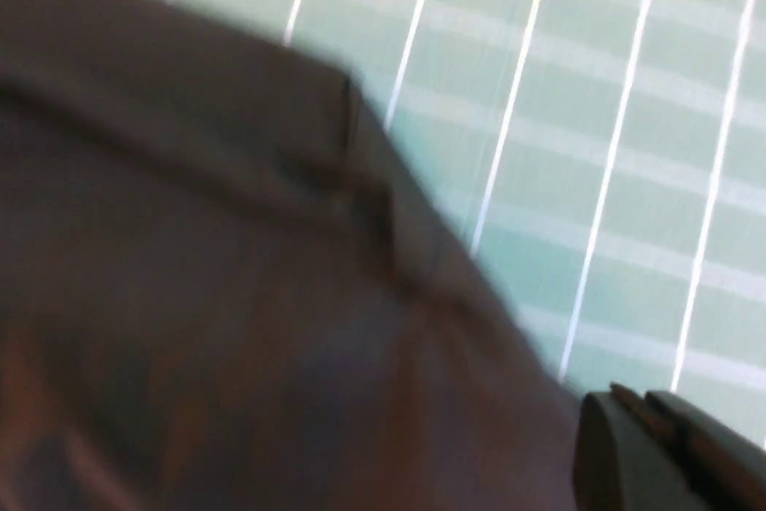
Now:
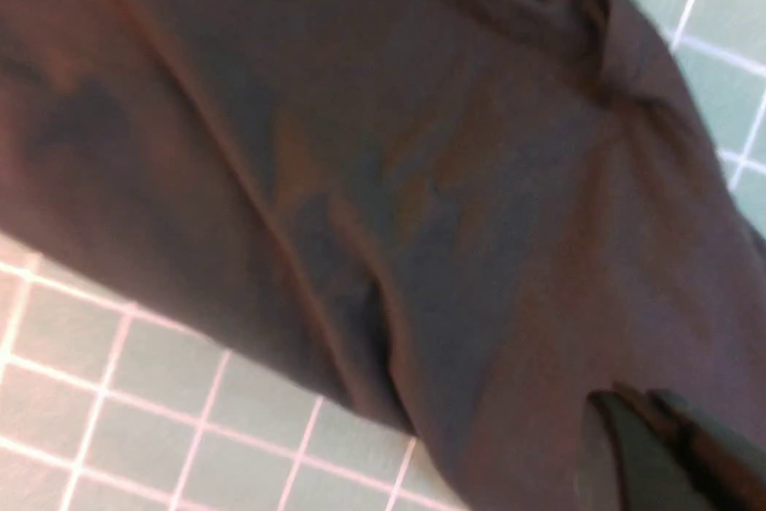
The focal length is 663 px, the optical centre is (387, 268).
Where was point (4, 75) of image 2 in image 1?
out of view
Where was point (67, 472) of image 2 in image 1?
out of view
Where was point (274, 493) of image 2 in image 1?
out of view
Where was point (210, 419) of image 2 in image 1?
out of view
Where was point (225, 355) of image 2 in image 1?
out of view
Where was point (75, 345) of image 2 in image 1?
out of view
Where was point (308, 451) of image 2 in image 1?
out of view
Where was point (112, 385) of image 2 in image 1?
out of view
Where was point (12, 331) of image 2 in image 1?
out of view
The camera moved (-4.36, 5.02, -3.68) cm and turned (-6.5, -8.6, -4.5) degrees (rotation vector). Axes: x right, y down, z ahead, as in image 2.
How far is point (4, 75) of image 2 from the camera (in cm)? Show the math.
In image 1: out of view, so can't triangulate
Depth ≈ 27.1 cm
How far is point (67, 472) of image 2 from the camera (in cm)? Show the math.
In image 1: out of view, so can't triangulate
Depth ≈ 30.9 cm
